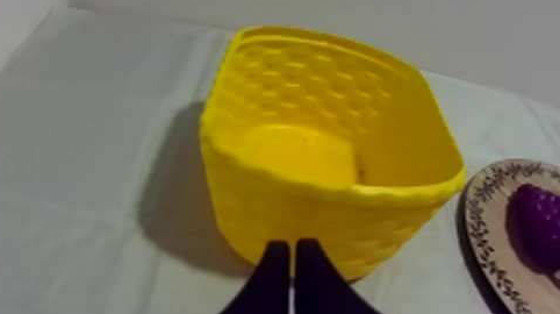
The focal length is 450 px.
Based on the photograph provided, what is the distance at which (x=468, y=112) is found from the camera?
627 mm

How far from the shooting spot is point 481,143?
0.56 meters

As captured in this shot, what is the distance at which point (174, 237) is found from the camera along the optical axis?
348 mm

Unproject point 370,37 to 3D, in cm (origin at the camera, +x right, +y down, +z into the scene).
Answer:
(14.2, -18.8, 68.3)

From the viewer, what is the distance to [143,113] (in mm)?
469

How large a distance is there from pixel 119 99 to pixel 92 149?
0.09 meters

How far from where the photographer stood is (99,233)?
33.4 centimetres

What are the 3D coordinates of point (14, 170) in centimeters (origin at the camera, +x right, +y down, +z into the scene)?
(-24.6, 1.2, 36.5)

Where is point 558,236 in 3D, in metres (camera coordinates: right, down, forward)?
(0.270, 0.076, 0.371)

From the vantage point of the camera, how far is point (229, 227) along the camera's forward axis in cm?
32.1

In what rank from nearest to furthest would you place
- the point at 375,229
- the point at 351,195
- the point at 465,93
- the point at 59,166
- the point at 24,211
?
the point at 351,195 → the point at 375,229 → the point at 24,211 → the point at 59,166 → the point at 465,93

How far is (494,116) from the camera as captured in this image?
0.64m

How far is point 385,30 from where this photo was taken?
67.5 cm

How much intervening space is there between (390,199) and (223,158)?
0.346 feet

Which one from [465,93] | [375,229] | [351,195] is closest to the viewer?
[351,195]

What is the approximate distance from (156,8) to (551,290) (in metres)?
0.66

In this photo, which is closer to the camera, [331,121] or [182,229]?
[182,229]

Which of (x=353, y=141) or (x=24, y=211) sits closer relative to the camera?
(x=24, y=211)

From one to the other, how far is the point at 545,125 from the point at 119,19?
0.71 meters

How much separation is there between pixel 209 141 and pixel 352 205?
0.10 metres

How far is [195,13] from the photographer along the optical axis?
0.67 meters

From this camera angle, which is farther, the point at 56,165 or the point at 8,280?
the point at 56,165

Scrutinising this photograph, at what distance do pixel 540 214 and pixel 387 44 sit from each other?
388mm
